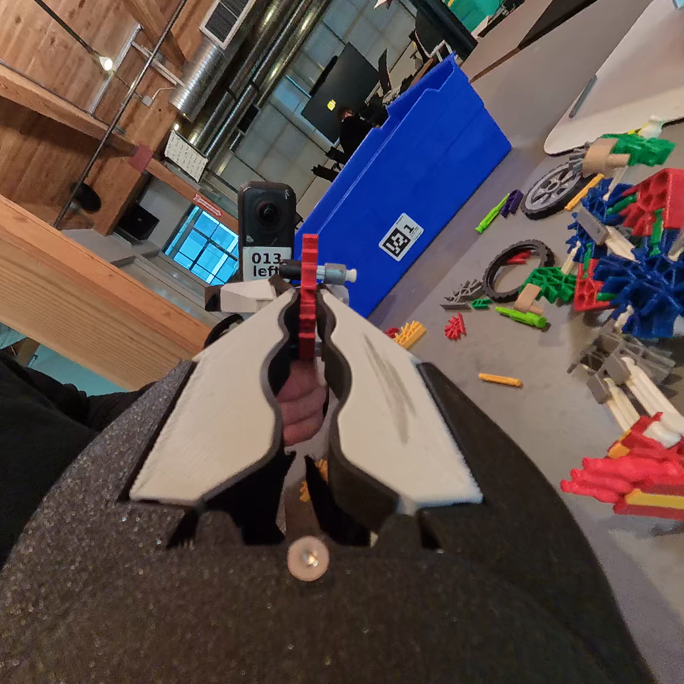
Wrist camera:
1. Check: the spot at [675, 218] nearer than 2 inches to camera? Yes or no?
no
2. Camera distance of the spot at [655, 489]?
4.0 inches
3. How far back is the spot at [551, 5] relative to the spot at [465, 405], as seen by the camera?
16.5 inches
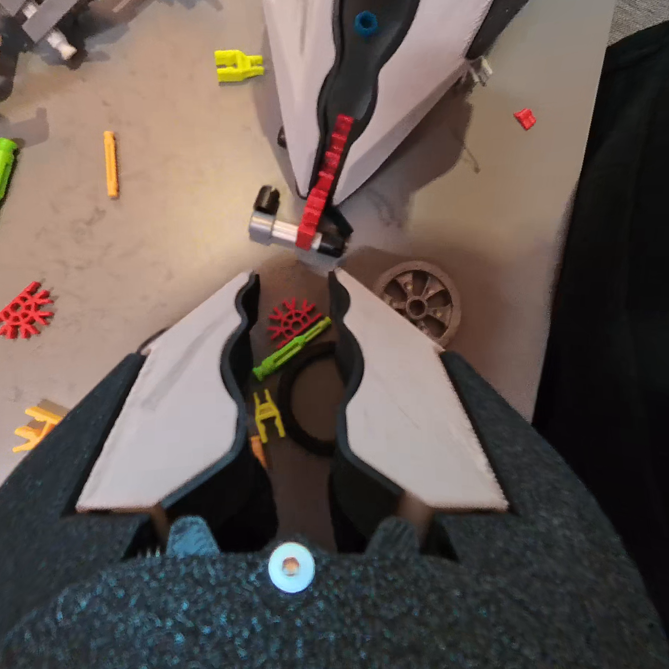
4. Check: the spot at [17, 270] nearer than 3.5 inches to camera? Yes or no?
no
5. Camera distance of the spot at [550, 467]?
2.9 inches
